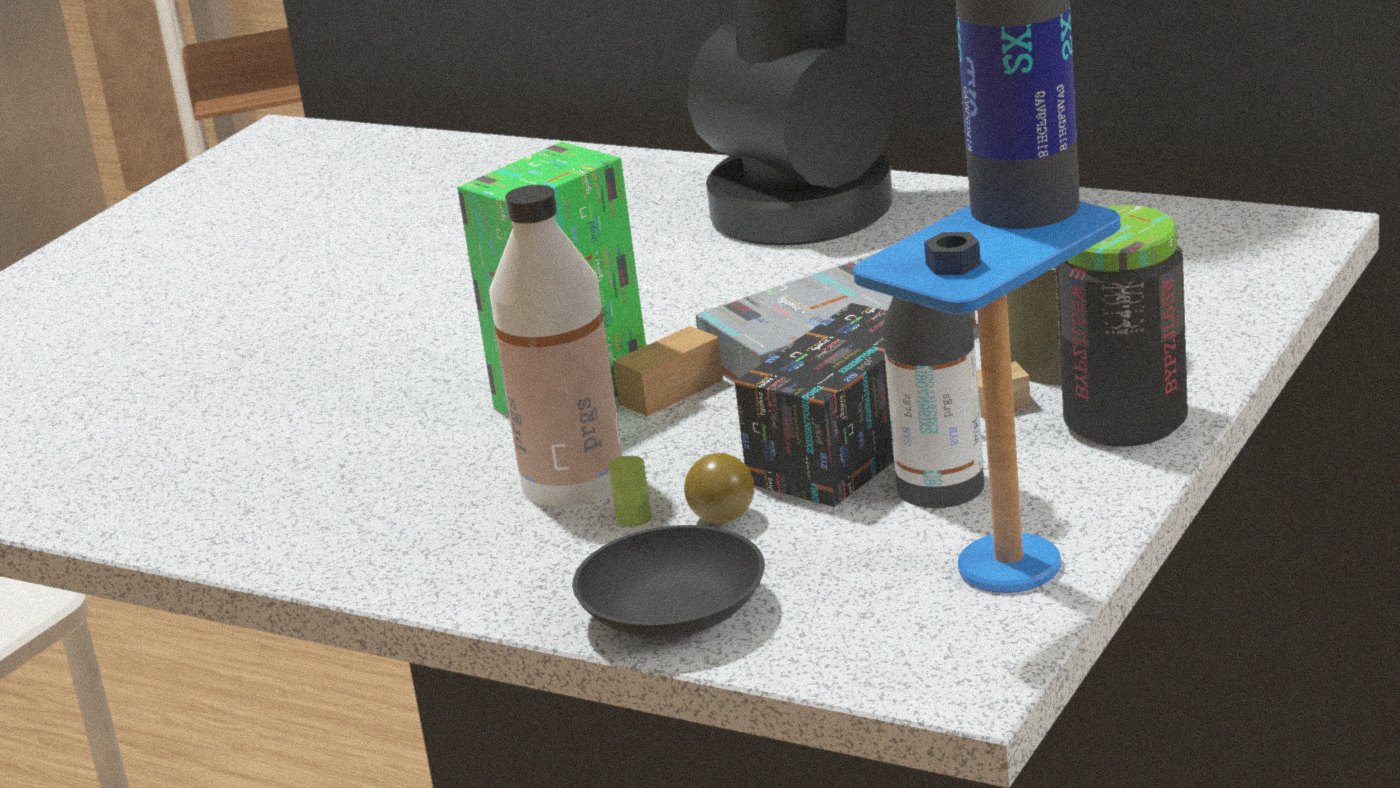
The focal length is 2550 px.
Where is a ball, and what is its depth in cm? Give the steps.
Position in the image: (719, 488)
Edges: (684, 488), (754, 488)
Size in the image = 754 - 684 = 70 px
True size ≈ 4.2 cm
Depth = focal length · true size / size in the image = 2550 · 4.2 / 70 = 153.0 cm
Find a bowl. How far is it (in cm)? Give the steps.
Position in the image: (669, 580)
Edges: (573, 581), (760, 581)
Size in the image = 760 - 573 = 187 px
True size ≈ 10.7 cm
Depth = focal length · true size / size in the image = 2550 · 10.7 / 187 = 145.9 cm
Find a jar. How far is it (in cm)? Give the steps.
Position in the image: (1124, 333)
Edges: (1058, 327), (1184, 324)
Size in the image = √((1184 - 1058)² + (327 - 324)²) = 126 px
True size ≈ 7.6 cm
Depth = focal length · true size / size in the image = 2550 · 7.6 / 126 = 153.8 cm
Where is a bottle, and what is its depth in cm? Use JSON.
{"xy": [933, 405], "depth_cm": 150.6}
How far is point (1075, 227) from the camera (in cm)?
137.8
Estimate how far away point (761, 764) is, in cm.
248.3
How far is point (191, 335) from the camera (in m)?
1.897
